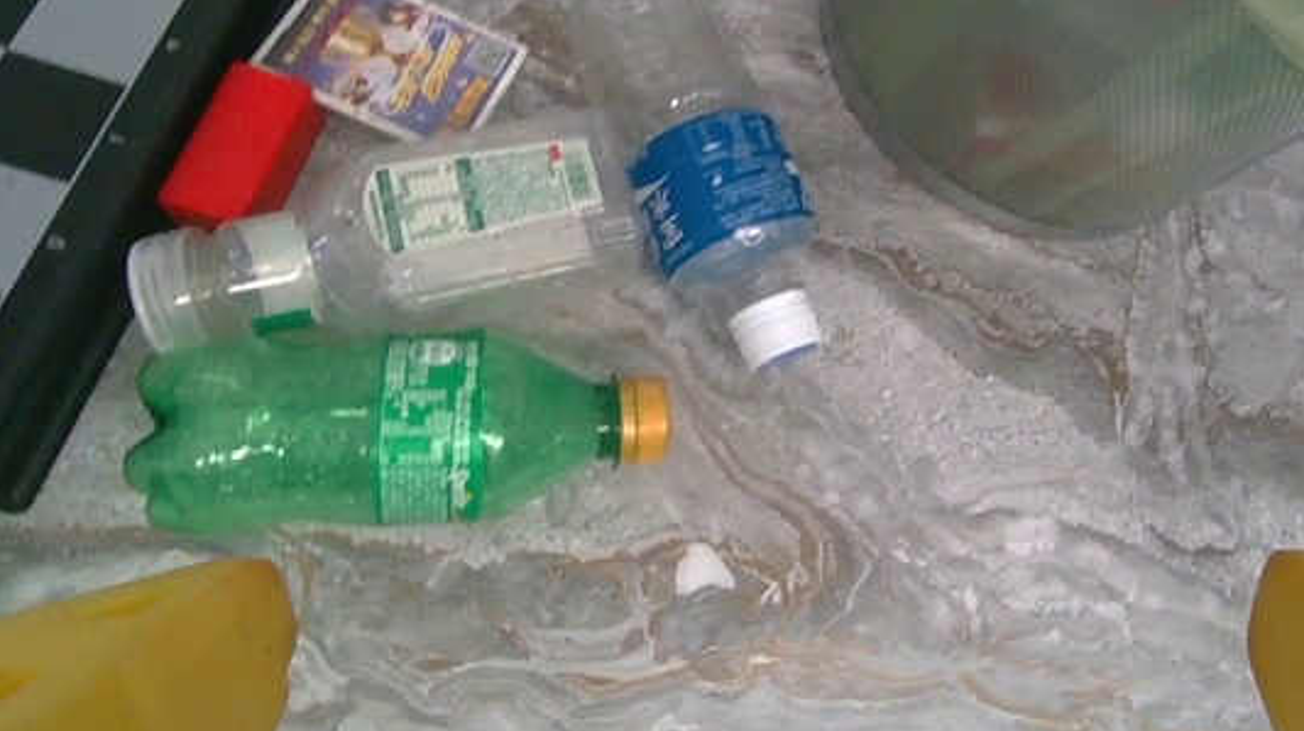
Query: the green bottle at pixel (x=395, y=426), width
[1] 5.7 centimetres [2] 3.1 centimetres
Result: [1]
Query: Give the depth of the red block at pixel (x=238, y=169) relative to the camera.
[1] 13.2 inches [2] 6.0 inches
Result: [1]
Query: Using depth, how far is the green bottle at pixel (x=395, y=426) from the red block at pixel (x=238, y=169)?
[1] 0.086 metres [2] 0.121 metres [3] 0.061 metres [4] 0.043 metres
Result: [2]
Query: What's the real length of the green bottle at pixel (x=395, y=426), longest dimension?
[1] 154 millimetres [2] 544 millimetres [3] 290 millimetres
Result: [1]
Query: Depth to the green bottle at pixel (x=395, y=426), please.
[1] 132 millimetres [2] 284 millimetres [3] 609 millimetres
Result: [2]
